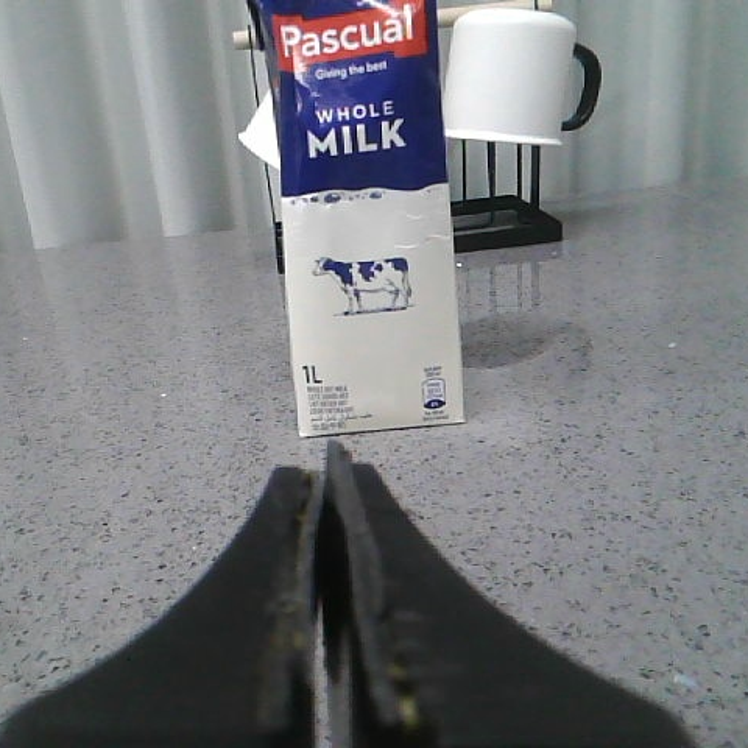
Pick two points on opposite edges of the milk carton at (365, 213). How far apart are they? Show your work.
Actual size ~ 6.5 cm
Opposite edges: (283, 219), (449, 207)
Size in pixels = sqrt((449 - 283)**2 + (219 - 207)**2) = 166 px
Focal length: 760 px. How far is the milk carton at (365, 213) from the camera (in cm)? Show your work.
Distance = focal length * actual size / size in pixels = 760 * 6.5 / 166 = 29.8 cm
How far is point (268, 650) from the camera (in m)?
0.07
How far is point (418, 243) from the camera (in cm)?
30.4
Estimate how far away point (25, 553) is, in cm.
28.2
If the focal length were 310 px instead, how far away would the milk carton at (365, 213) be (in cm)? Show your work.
Distance = focal length * actual size / size in pixels = 310 * 6.5 / 166 = 12.1 cm
